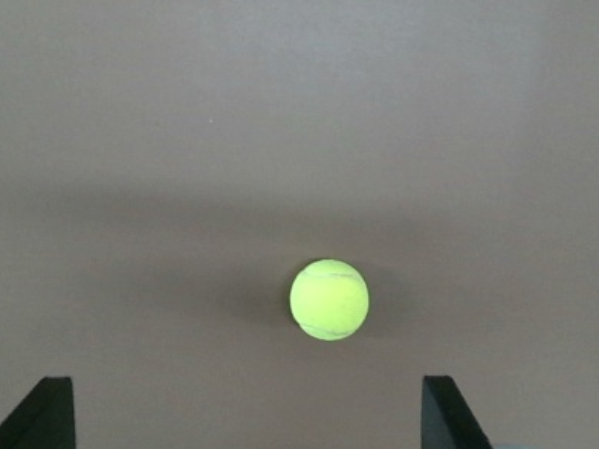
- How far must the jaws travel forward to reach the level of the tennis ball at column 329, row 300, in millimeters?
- 303 mm
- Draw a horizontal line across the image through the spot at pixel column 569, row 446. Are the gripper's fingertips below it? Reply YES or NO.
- NO
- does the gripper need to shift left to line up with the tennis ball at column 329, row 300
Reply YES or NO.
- NO
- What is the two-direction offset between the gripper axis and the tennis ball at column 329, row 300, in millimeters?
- right by 43 mm / down by 72 mm
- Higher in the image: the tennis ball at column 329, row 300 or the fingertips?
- the tennis ball at column 329, row 300
